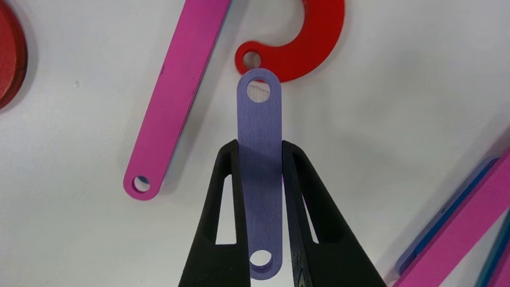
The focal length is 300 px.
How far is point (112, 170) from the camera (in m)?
0.166
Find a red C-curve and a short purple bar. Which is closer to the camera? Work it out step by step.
Red C-curve: at (304, 45), depth ≈ 14.7 cm
Short purple bar: at (259, 182), depth ≈ 12.3 cm
Compare the depths: 12.3 < 14.7
Closer to the camera: short purple bar
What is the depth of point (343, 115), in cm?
16.0
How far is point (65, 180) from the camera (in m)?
0.167
